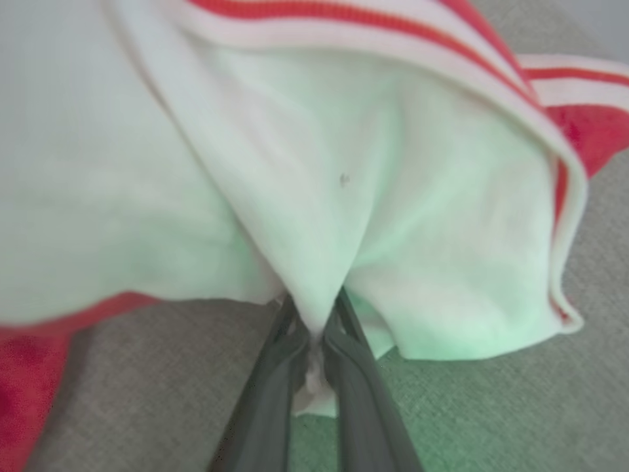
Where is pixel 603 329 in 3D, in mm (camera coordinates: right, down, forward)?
(103, 33, 116)

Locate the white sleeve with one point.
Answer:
(413, 216)

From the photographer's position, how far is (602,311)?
117mm

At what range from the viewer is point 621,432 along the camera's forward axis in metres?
0.110

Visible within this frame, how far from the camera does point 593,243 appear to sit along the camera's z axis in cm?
12.2

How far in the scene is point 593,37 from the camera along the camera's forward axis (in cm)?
15.5

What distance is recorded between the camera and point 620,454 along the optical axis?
0.108 metres

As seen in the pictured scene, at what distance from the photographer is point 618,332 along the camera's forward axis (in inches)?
4.62

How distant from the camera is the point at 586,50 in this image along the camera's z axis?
0.496 ft

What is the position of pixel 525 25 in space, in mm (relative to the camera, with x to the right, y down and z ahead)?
(95, -95, 145)

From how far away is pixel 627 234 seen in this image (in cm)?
12.8
